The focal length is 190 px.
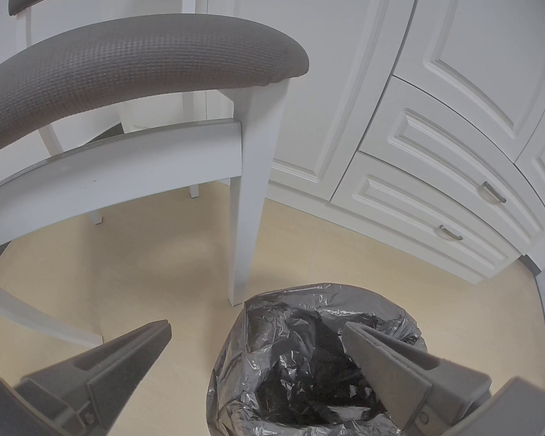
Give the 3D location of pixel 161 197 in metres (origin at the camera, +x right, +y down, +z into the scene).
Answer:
(-0.368, -0.075, 0.566)

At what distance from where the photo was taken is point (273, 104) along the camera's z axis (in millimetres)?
107

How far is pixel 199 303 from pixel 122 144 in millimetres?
391

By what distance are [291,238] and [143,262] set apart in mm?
414

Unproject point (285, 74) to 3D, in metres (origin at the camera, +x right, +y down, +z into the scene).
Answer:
(0.008, -0.073, 0.083)

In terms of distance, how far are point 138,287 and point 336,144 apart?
586 millimetres

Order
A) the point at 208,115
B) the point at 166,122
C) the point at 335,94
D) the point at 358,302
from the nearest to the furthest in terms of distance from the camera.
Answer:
the point at 358,302 < the point at 335,94 < the point at 208,115 < the point at 166,122

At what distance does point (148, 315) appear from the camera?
333 millimetres

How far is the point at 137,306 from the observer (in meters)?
0.34

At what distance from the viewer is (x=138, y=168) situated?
0.09m

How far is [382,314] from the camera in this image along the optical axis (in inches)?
7.01

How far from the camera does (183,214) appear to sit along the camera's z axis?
1.761ft

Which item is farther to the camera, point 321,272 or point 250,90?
point 321,272

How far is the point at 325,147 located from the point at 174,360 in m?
0.59

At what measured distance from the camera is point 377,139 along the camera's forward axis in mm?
393

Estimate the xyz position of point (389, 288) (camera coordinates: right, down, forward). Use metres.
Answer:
(0.356, 0.204, 0.497)

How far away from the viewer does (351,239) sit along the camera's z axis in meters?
0.60

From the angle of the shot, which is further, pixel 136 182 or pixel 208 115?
pixel 208 115

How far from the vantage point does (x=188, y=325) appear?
342 millimetres

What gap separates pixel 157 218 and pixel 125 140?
0.51m

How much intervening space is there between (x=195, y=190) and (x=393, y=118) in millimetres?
567

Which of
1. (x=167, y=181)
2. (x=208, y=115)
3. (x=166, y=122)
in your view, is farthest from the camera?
(x=166, y=122)

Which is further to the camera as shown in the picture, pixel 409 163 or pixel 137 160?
pixel 409 163
